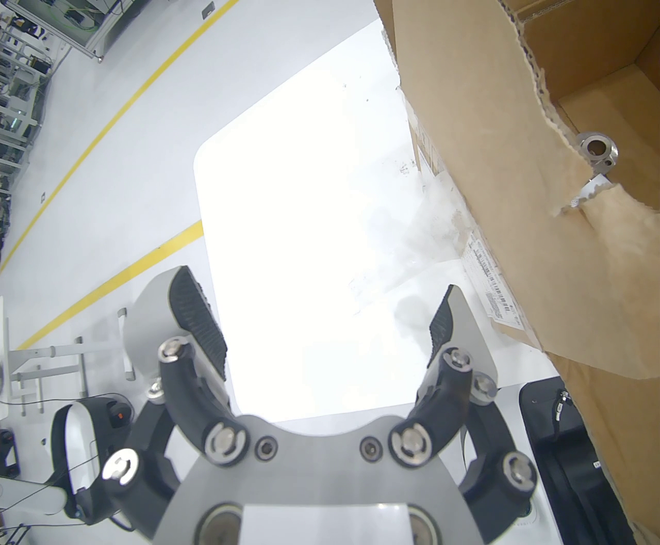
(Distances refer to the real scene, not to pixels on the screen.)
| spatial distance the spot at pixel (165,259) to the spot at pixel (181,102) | 1024 millimeters |
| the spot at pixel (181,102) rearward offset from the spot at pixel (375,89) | 1149 millimeters |
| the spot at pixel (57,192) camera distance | 2239 millimeters |
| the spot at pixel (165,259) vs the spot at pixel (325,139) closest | the spot at pixel (325,139) |
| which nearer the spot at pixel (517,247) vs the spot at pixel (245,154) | the spot at pixel (517,247) |
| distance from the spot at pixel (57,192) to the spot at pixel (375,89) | 3312 millimeters |
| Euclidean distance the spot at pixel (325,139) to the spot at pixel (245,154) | 172 millimeters |
